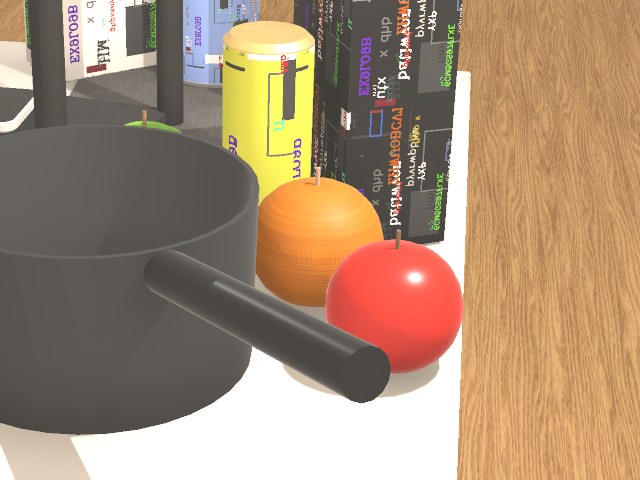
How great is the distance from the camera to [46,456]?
672mm

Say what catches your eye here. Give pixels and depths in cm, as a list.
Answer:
- pot (120,308): 66.2 cm

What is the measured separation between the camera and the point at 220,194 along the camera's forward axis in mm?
782

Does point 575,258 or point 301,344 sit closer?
point 301,344

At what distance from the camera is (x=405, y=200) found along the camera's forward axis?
872 mm

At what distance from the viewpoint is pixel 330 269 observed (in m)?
0.78

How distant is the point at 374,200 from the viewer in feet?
2.84

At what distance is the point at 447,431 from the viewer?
703 mm

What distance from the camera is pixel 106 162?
806 millimetres

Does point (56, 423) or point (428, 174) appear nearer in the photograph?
point (56, 423)

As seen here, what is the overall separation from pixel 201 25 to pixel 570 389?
1.52m

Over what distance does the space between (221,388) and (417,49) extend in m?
0.24

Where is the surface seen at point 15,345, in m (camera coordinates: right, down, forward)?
(-0.142, 0.049, 0.671)

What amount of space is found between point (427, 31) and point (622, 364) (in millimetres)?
1823

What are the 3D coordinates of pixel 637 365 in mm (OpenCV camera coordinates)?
(564, 223, 2554)

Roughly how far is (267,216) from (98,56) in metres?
0.41

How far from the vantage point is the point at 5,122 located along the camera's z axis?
1006 millimetres

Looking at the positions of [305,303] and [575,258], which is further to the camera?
[575,258]
